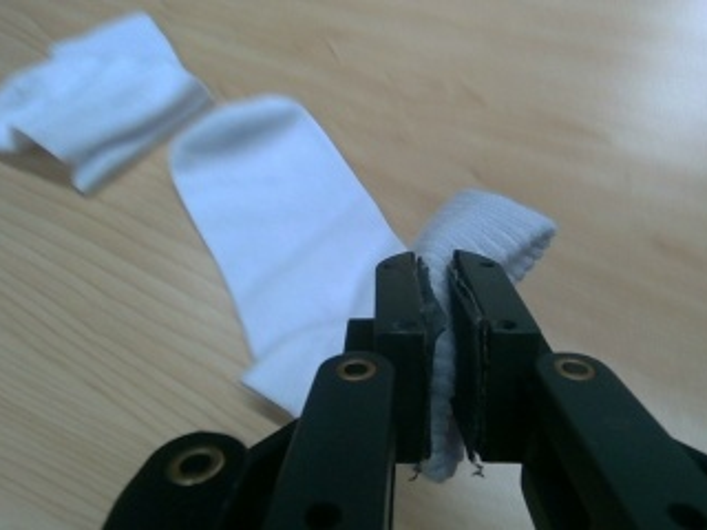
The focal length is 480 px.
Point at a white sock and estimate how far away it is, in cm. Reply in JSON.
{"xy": [288, 217], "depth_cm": 24.1}
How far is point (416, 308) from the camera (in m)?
0.084
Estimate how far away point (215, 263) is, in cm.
23.5
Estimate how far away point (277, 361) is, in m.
0.203
